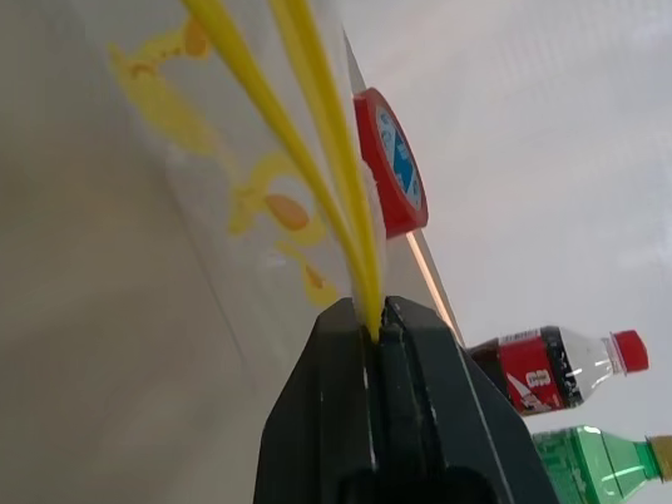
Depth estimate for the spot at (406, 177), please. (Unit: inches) 15.1 inches
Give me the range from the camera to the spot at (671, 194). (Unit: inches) 23.7 inches
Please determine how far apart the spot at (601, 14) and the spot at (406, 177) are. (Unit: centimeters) 41.8 centimeters
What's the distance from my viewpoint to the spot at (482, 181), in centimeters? 67.0 centimeters
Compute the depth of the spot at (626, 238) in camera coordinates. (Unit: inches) 24.5 inches
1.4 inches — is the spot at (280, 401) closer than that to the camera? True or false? false
